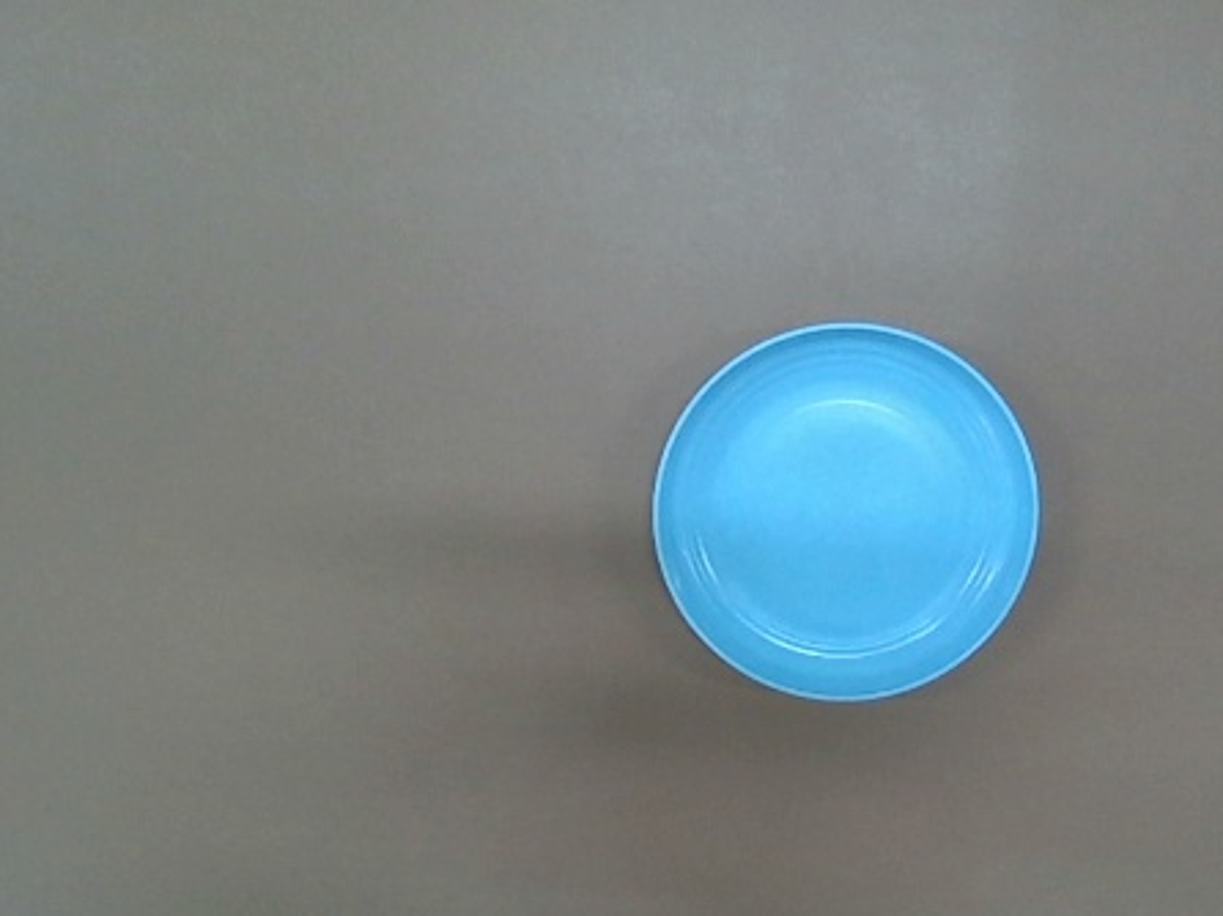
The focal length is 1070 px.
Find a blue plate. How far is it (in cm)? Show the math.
Position in the image: (845, 511)
Endpoints: (654, 512), (1040, 512)
Apparent size = 1040 - 654 = 386 px
True size: about 19.8 cm
Distance from the camera = focal length * true size / apparent size = 1070 * 19.8 / 386 = 54.9 cm
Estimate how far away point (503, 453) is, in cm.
56.1
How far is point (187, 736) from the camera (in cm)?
59.5
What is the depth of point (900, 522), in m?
0.564
